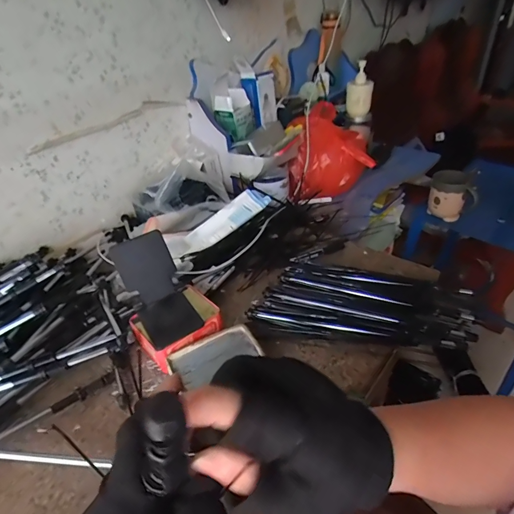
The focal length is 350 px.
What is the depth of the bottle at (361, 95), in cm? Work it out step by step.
Opposite edges: (364, 59), (355, 121)
True span ≈ 19.2 cm
Apparent span = √((364 − 355)² + (121 − 59)²) = 63 px
Depth = focal length × true span ÷ apparent span = 350 × 19.2 ÷ 63 = 106.7 cm
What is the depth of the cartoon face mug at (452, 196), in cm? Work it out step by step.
Opposite edges: (451, 170), (451, 222)
True span ≈ 12.9 cm
Apparent span = 222 − 170 = 52 px
Depth = focal length × true span ÷ apparent span = 350 × 12.9 ÷ 52 = 86.8 cm
